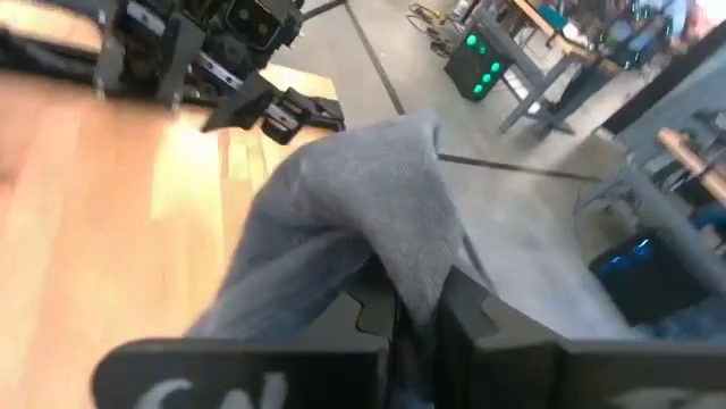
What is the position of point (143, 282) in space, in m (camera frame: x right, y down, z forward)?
(-0.263, 0.093, 0.442)

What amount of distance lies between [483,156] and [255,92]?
9.665 feet

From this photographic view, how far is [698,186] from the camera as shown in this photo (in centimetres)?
250.4

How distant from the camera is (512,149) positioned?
336.2 centimetres

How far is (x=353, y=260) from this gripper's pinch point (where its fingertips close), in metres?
0.01

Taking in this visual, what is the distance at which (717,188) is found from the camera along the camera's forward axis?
2193mm

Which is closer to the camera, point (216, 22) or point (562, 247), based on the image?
point (216, 22)

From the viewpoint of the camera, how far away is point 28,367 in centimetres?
34.9

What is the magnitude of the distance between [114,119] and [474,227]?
215.5 centimetres

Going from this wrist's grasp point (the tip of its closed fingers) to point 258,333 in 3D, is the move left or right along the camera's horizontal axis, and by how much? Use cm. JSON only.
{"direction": "left", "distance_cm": 4.4}

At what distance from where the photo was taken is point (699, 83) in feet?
10.99

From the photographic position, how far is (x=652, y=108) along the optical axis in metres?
3.77

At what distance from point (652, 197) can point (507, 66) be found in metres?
1.72

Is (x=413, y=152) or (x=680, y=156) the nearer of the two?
(x=413, y=152)

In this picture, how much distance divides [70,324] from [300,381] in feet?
1.55

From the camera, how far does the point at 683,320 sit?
2.38 m

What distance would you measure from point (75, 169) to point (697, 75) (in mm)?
4758

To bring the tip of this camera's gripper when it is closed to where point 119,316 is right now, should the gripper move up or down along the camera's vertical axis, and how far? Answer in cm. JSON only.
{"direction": "down", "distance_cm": 10.5}

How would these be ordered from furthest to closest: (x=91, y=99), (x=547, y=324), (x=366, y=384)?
(x=547, y=324)
(x=91, y=99)
(x=366, y=384)

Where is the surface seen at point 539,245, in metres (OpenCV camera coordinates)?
(1.250, 0.284, 2.575)

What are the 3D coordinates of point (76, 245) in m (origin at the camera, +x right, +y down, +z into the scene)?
(-0.337, 0.048, 0.433)

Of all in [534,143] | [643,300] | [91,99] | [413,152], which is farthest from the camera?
[534,143]

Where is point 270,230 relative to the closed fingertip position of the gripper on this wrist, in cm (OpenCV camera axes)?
(-4.2, -1.0, 2.0)

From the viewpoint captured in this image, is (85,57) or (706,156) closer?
(85,57)

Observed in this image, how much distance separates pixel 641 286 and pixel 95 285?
2907mm

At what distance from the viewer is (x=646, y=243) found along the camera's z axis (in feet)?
7.64

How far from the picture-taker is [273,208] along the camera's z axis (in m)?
0.13
